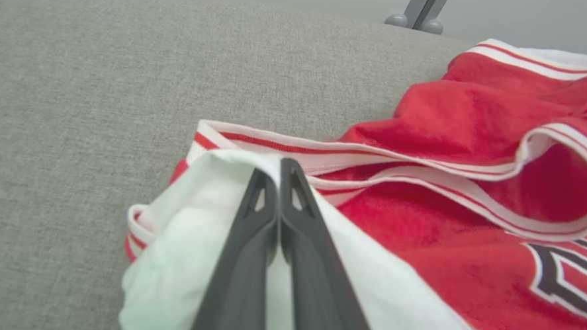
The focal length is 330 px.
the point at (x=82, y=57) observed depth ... 8 inches
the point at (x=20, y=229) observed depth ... 5 inches
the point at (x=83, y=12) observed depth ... 9 inches
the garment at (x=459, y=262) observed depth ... 5 inches
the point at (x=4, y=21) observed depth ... 8 inches
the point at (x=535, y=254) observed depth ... 5 inches
